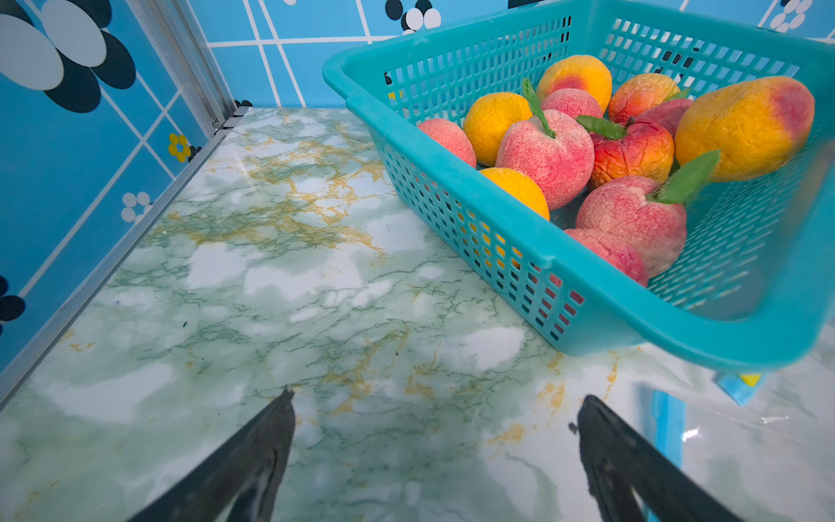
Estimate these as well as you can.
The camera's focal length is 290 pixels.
Is the large pink peach at (619, 212) on the gripper's line, within 4.9 cm?
(a) Yes
(b) No
-> (b)
please estimate depth for the teal basket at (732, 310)
(a) 9.8 cm
(b) 14.5 cm
-> (a)
Would moving the gripper 6 cm in its pointing direction leave it still before the large pink peach at (619, 212)?
(a) Yes
(b) No
-> (a)
Looking at the image, how far left or right of the fingertips is the teal basket?
(a) left 10.1 cm
(b) right 10.1 cm
-> (b)
In the wrist camera's image, what's the vertical gap between the teal basket and the gripper's pointing direction?
(a) down 2.5 cm
(b) up 2.5 cm
-> (b)
